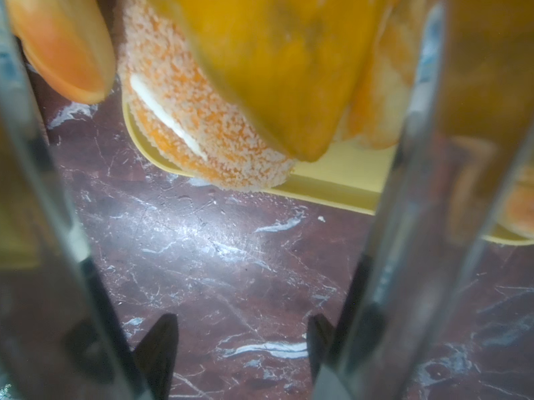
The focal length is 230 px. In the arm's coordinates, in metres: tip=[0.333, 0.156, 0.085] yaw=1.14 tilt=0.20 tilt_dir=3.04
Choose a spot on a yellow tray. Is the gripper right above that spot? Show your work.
Yellow tray: at (343, 181)
Where the gripper would land: (249, 240)
Error right in the image: about 0.060 m
Error up in the image: about 0.045 m
Image right, in the arm's axes = (cos(yaw), sin(yaw)) = (cos(1.14), sin(1.14)) = (0.418, 0.909)
Image up, in the arm's axes = (-sin(yaw), cos(yaw)) = (-0.909, 0.418)
Move = error right * image right + error up * image up = 0.060 * (0.418, 0.909) + 0.045 * (-0.909, 0.418) = (-0.016, 0.073) m
Target = tip + move = (0.333, 0.156) + (-0.016, 0.073) = (0.317, 0.229) m
Distance to move = sqrt((-0.016)^2 + 0.073^2) = 0.075 m
Lined up (within 0.02 m)? 0.075 >= 0.02, so no
